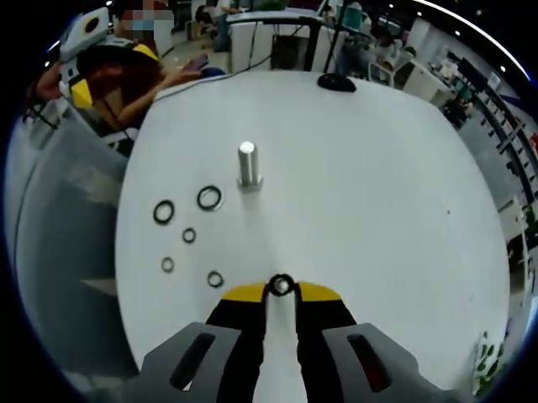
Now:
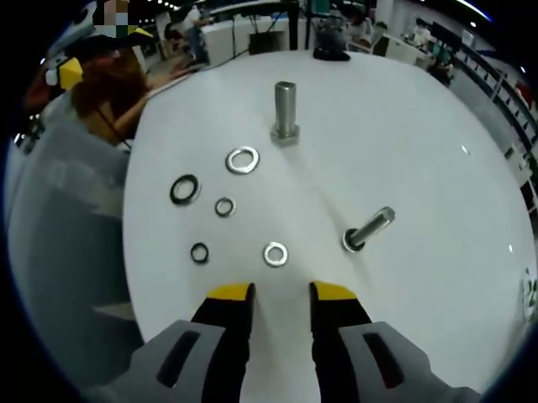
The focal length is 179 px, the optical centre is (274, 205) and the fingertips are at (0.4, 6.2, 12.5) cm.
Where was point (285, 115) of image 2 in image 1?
[248, 171]
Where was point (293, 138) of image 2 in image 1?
[256, 186]
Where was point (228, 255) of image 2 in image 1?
[186, 272]
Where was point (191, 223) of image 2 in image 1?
[165, 241]
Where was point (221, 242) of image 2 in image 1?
[183, 261]
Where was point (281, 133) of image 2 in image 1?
[244, 182]
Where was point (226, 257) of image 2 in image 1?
[185, 273]
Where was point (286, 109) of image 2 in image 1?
[249, 167]
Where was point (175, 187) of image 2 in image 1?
[158, 208]
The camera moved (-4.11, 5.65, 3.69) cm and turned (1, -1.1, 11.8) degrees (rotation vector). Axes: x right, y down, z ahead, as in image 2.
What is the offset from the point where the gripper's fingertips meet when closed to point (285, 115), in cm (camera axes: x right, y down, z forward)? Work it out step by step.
Same point in image 1: (248, 171)
Lens distortion: too large to triangulate
Depth by eye ≈ 15.4 cm
Right of the camera ≈ 1.0 cm
Down from the camera ≈ -8.5 cm
Offset = (right, down, depth) − fingertips = (1.0, -8.5, 15.4) − (0.4, 6.2, 12.5) = (0.6, -14.7, 2.9) cm
Is that point where the fingertips would close? no
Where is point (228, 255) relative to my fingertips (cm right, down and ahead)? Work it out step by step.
Same point in image 1: (186, 272)
Lens distortion: too large to triangulate
Depth by eye ≈ 13.5 cm
Right of the camera ≈ -3.7 cm
Down from the camera ≈ 4.0 cm
Offset = (right, down, depth) − fingertips = (-3.7, 4.0, 13.5) − (0.4, 6.2, 12.5) = (-4.1, -2.2, 1.0) cm
Is that point where the fingertips would close? no
